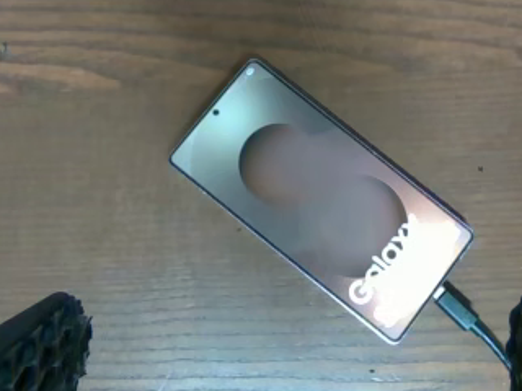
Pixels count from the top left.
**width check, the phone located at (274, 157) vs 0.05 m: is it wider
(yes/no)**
yes

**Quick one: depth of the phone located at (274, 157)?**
29.5 cm

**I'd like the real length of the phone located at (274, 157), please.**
15.9 cm

